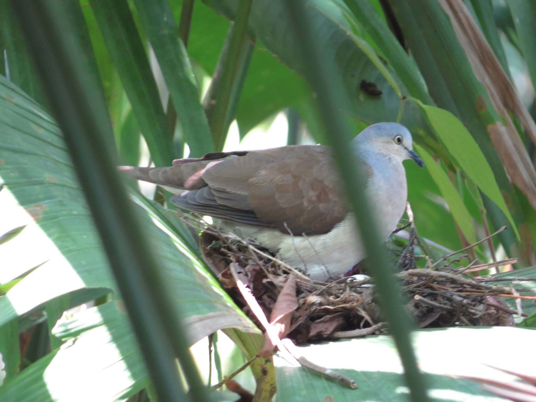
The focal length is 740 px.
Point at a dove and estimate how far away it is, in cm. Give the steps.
Pixel: (295, 195)
Edge pixels: (119, 167), (406, 197)
Size in pixels = sqrt((406 - 119)^2 + (197 - 167)^2) = 289 px
Physical size: about 25.7 cm
Depth = focal length * physical size / size in pixels = 740 * 25.7 / 289 = 65.8 cm
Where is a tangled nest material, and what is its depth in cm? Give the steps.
Pixel: (350, 295)
Edge pixels: (218, 278), (521, 297)
Size in pixels = sqrt((521 - 218)^2 + (297 - 278)^2) = 304 px
Physical size: about 23.2 cm
Depth = focal length * physical size / size in pixels = 740 * 23.2 / 304 = 56.5 cm
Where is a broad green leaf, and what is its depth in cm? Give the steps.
Pixel: (467, 154)
Edge pixels: (428, 105), (518, 236)
Size in pixels = sqrt((518 - 428)^2 + (236 - 105)^2) = 159 px
Physical size: about 12.2 cm
Depth = focal length * physical size / size in pixels = 740 * 12.2 / 159 = 56.8 cm
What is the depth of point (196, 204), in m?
0.644
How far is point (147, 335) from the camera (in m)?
0.287
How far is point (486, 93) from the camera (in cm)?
61.8
